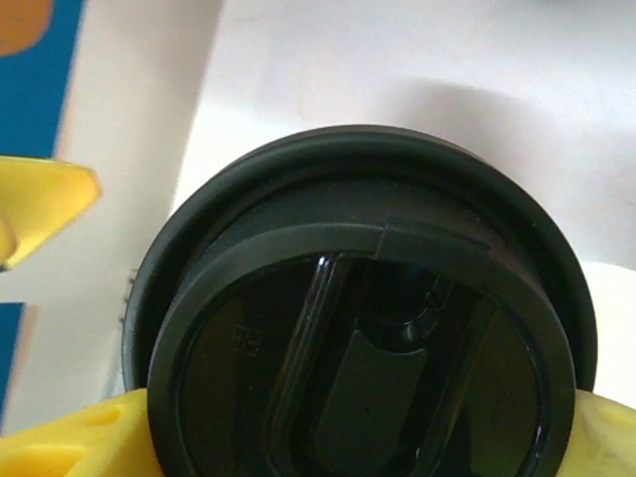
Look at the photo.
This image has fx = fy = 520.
Q1. How much is the distance from the spot at pixel (79, 339) to the spot at pixel (435, 370), in mm?
A1. 726 mm

Q2. Which of the spot at pixel (57, 410) and the spot at pixel (84, 440) is the camera farther from?
A2. the spot at pixel (57, 410)

Q3. How far into the scene is the spot at pixel (79, 339), counting from the camera, in mm?
A3. 715 mm

Q4. The spot at pixel (57, 410) is how far from the spot at pixel (153, 152), in mm?
A4. 377 mm

Q5. Camera distance of the spot at pixel (67, 280), in mm?
A5. 673 mm

Q6. Estimate the camera's range to the spot at pixel (153, 152). I need it in mm.
A6. 689 mm

